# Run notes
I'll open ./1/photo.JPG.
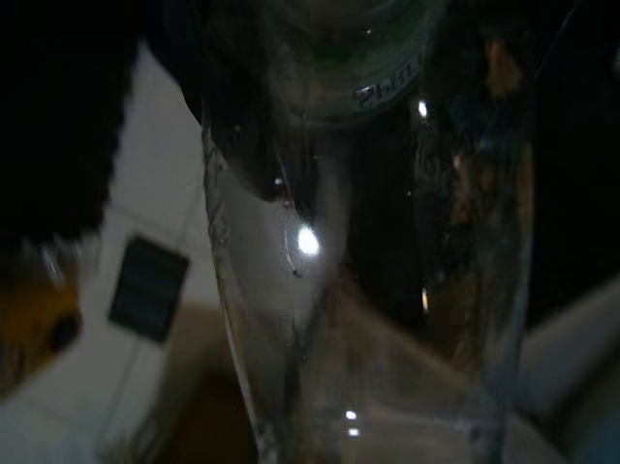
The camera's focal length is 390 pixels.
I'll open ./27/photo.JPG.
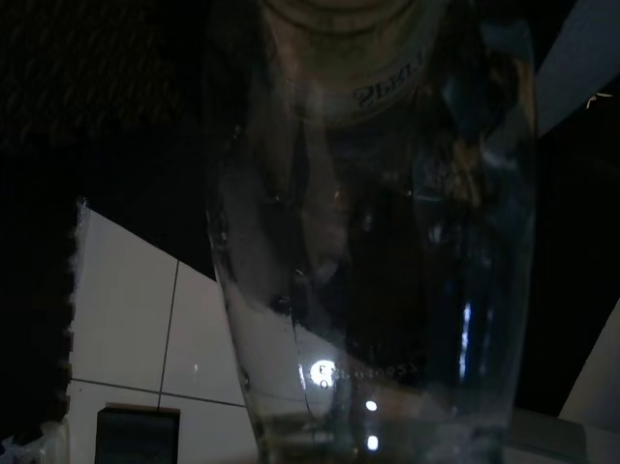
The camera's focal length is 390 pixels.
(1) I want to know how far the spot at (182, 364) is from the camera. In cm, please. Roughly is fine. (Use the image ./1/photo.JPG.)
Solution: 86
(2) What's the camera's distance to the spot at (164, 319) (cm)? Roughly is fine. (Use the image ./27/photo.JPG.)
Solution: 62
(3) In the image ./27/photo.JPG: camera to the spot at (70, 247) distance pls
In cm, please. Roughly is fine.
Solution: 60
